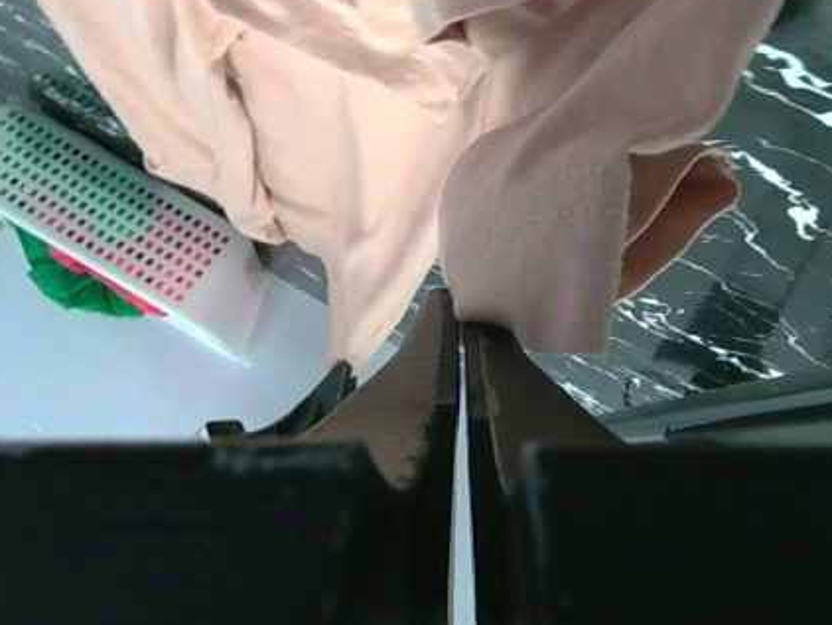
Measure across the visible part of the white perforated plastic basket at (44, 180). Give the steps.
Actual size: about 9.8 cm
Edge pixels: (80, 261), (135, 170)
Apparent size = sqrt((135 - 80)^2 + (261 - 170)^2) = 106 px
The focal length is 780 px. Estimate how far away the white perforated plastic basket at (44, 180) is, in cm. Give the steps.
Distance from the camera = focal length * actual size / apparent size = 780 * 9.8 / 106 = 72.1 cm
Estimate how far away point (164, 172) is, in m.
0.656
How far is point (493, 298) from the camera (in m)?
0.127
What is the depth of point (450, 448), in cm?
7.6
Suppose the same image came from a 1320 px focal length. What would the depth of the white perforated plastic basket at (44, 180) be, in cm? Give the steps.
Distance from the camera = focal length * actual size / apparent size = 1320 * 9.8 / 106 = 122.0 cm
